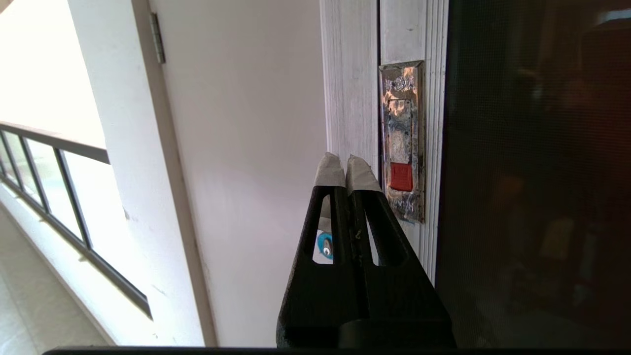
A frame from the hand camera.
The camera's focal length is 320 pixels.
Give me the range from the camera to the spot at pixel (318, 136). 0.467 m
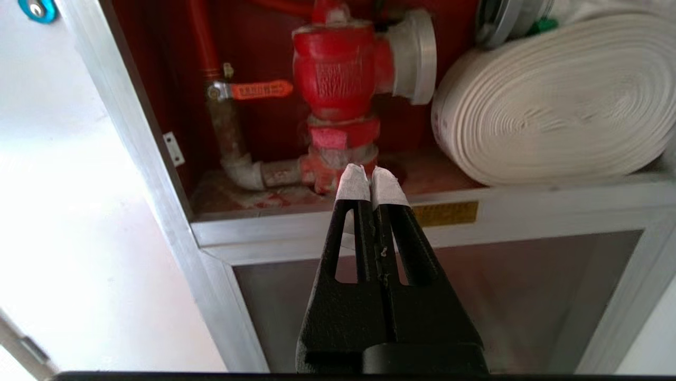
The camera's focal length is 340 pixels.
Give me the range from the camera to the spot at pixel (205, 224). 0.433 m
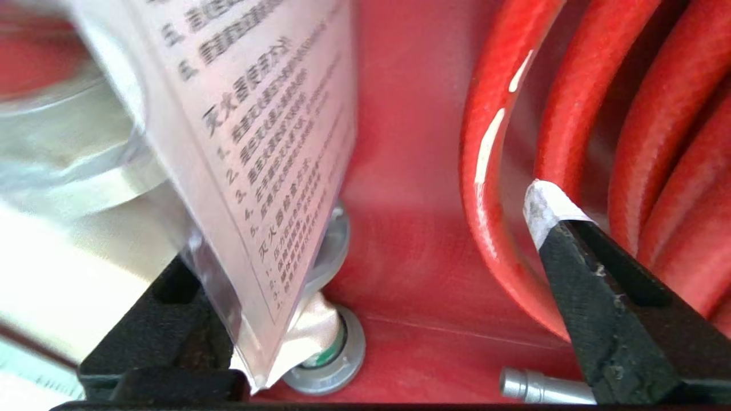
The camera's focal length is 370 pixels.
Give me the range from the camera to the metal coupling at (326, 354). 0.408 m
